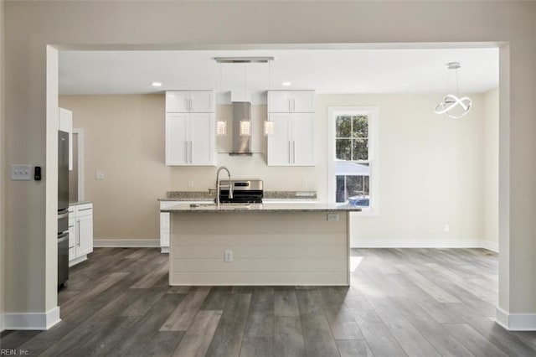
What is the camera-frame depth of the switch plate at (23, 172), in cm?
286.7
